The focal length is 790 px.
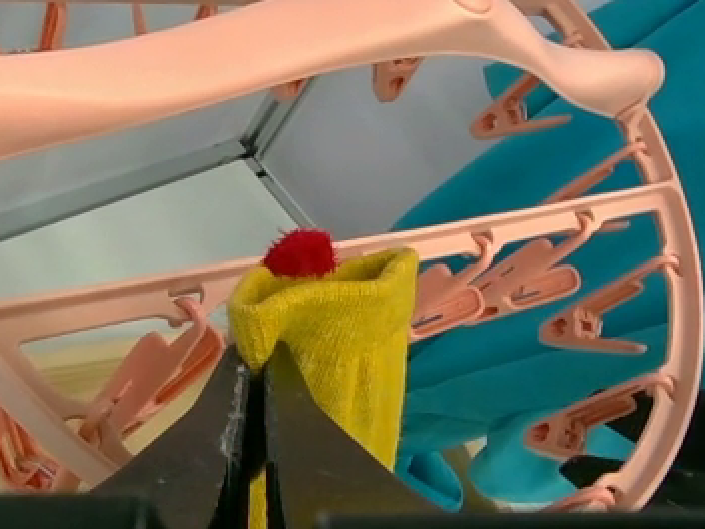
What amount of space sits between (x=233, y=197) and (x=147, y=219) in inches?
4.55

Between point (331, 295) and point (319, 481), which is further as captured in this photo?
point (331, 295)

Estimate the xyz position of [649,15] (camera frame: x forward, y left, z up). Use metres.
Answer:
(0.576, -0.208, 0.176)

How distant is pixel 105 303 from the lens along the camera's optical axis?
17.7 cm

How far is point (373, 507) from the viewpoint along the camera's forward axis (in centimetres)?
7.7

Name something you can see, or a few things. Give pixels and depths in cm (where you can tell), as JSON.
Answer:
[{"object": "round pink plastic hanger", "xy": [213, 77]}, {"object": "mustard-yellow fabric sock", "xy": [347, 347], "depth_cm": 15.1}]

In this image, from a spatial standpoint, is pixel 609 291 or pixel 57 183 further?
pixel 57 183

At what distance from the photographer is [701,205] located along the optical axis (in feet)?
1.655

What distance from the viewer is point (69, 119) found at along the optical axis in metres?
0.178

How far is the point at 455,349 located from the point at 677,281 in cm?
22.6

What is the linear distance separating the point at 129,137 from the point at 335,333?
64.0 cm

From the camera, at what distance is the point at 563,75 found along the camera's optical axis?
326 millimetres

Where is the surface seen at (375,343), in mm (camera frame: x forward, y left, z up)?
(156, -4, -16)

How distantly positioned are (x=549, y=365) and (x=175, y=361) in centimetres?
35.8

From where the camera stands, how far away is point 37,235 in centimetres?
67.5

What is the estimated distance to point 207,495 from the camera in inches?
3.09

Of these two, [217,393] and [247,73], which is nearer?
[217,393]

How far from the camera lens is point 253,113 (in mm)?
900
